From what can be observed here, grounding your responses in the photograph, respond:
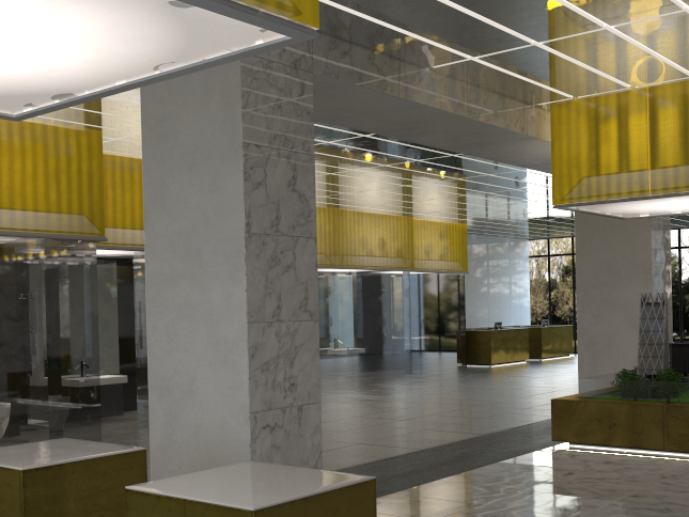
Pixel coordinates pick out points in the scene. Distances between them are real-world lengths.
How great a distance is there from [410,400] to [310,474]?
1815 cm

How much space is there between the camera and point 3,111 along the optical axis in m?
7.08

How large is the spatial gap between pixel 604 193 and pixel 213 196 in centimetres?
804

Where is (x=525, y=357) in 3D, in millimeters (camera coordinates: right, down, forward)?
(7710, 4398, 42137)

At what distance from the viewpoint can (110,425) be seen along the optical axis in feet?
64.6

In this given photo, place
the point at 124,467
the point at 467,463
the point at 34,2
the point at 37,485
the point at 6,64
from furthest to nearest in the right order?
the point at 467,463 → the point at 124,467 → the point at 37,485 → the point at 6,64 → the point at 34,2

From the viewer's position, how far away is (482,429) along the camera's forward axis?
1903 cm

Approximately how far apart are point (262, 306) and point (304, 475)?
3313 millimetres

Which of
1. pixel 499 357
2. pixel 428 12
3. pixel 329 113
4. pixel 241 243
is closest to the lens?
pixel 241 243

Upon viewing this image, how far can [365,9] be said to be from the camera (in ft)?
35.6

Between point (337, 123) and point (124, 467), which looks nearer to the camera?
point (124, 467)

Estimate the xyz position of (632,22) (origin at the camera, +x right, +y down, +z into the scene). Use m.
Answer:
(3.42, -2.84, 12.27)

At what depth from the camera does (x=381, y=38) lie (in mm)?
12079

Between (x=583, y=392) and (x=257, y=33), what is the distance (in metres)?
12.8

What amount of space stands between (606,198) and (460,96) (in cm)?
328

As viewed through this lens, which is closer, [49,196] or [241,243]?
[241,243]

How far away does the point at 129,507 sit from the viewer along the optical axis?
265 inches

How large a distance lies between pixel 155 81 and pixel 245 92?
3927 mm

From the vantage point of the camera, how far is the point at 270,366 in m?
10.4

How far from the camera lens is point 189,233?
1062 centimetres

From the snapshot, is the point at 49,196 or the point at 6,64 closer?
the point at 6,64

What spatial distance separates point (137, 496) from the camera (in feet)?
21.9

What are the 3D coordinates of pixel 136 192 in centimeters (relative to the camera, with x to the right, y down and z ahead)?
(-444, -143, 1929)
